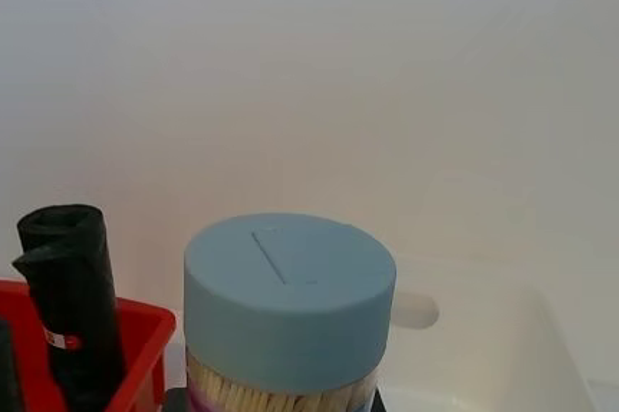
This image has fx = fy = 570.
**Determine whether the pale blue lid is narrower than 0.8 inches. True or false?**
False

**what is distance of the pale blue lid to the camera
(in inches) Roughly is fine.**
4 inches

